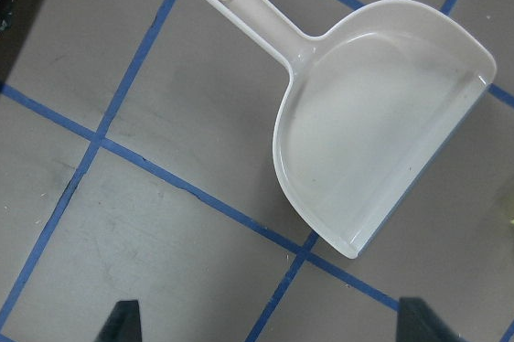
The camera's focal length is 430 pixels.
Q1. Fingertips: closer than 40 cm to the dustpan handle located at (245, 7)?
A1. yes

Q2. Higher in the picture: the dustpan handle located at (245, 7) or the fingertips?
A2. the dustpan handle located at (245, 7)

